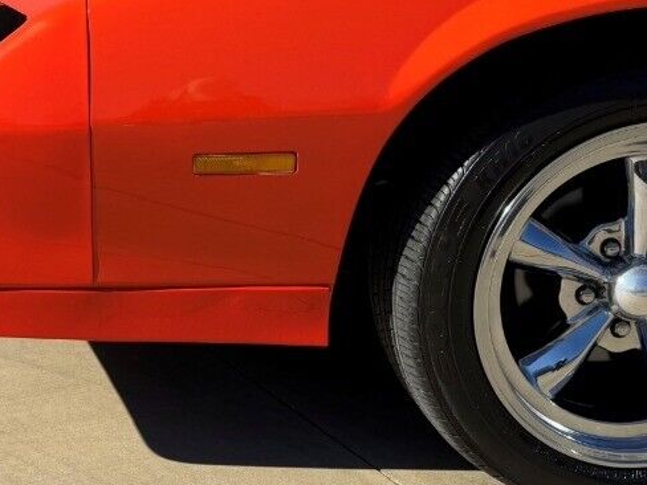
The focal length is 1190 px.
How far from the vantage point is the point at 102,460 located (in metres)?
2.43

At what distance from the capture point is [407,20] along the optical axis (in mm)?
2052

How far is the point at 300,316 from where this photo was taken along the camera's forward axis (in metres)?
2.19

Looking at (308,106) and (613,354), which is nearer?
(308,106)

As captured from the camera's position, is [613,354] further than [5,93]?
Yes

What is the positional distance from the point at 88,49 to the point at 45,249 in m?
0.36

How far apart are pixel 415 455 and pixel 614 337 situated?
47 cm

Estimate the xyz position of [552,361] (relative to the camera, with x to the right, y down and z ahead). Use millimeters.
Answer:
(415, 216, 2292)

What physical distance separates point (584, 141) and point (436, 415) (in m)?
0.55

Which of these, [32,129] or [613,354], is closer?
[32,129]

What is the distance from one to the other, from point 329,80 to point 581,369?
2.80 feet

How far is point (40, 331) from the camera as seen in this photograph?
2116 mm

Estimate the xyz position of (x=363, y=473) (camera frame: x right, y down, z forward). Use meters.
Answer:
(0.08, 0.46, 2.43)

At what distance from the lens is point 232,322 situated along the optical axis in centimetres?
217

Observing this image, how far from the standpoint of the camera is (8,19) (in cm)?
220

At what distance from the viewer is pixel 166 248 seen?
2.10 metres

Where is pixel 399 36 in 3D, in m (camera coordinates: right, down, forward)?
(0.13, -0.35, 2.06)

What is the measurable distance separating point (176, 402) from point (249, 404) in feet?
0.55

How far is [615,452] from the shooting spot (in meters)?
2.31

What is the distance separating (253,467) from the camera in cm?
244

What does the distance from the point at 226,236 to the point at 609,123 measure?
688mm
